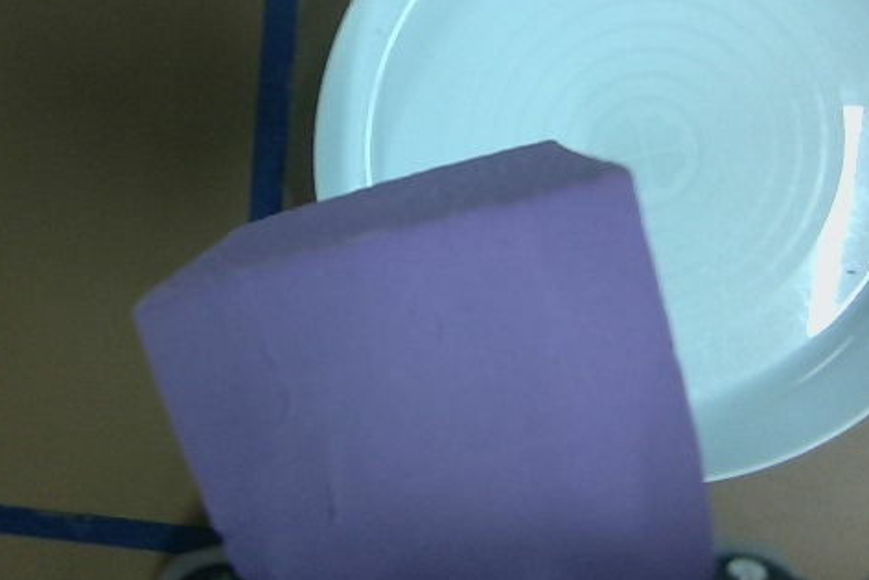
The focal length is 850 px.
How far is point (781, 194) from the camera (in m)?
0.244
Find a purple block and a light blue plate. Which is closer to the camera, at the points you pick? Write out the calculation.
Purple block: pixel (437, 391), depth ≈ 10.9 cm
Light blue plate: pixel (648, 115), depth ≈ 24.2 cm
Compare the depths: 10.9 < 24.2
Closer: purple block
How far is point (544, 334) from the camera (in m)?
0.108
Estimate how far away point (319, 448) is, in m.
0.110
